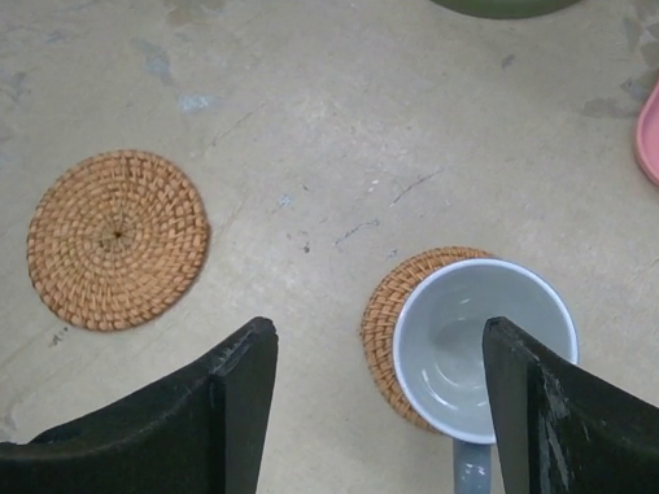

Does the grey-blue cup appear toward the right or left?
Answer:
right
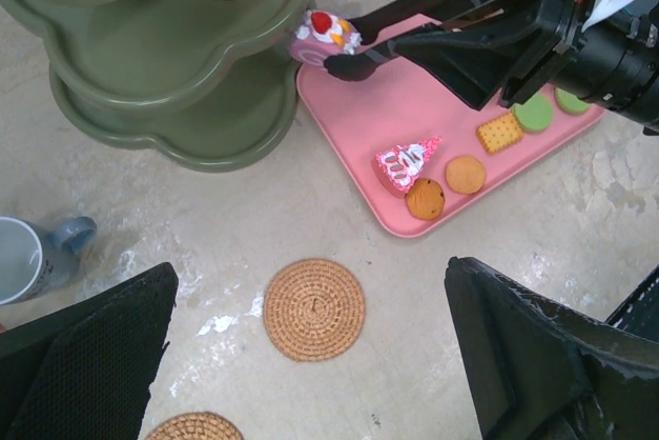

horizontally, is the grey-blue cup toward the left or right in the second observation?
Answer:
left
